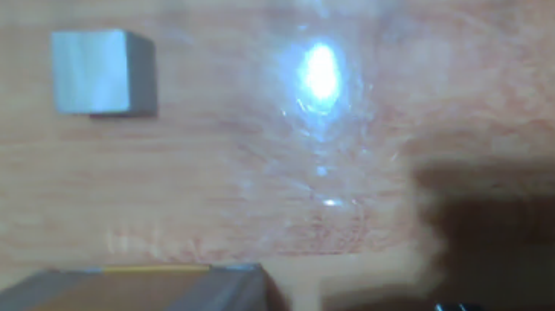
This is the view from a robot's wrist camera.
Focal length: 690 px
What's the actual width across the block near (105, 70)?
A: 0.7 inches
B: 1.0 inches
C: 1.5 inches
C: 1.5 inches
How much distance separates the camera from the block near (105, 70)?
A: 20.5 inches
B: 10.2 inches
B: 10.2 inches
